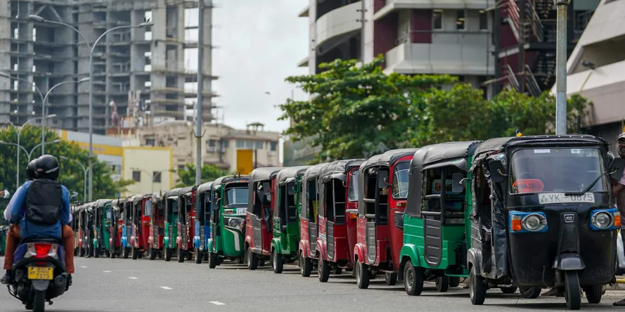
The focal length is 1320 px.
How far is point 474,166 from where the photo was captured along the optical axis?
16.3 meters

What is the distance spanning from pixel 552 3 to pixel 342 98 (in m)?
12.1

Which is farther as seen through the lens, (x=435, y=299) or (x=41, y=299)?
(x=435, y=299)

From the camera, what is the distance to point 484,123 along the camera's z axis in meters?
46.7

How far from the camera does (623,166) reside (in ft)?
49.3

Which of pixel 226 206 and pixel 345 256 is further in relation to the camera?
pixel 226 206

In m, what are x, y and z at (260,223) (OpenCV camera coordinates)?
(-1.22, 1.57, 31.08)

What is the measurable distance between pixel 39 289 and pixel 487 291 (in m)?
8.02

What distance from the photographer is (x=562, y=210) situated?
14930mm

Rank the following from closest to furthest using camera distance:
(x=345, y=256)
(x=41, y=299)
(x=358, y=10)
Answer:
1. (x=41, y=299)
2. (x=345, y=256)
3. (x=358, y=10)

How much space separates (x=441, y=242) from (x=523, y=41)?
4207cm

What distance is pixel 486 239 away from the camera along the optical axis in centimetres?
1594

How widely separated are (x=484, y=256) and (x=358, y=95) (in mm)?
38308

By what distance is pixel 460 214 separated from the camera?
17938 mm

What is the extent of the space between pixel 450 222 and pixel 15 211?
614 cm

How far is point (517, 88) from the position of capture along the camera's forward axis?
193ft

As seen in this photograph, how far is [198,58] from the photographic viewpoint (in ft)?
162

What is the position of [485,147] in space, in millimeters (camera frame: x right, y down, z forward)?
(2107, -107, 16123)

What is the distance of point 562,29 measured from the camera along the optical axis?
2428cm

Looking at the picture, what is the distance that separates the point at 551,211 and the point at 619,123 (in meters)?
30.0

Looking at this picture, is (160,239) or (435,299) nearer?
(435,299)

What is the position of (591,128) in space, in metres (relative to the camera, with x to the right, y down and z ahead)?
(9.68, -0.96, 45.85)

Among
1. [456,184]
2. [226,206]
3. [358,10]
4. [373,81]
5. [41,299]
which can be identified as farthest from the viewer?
[358,10]
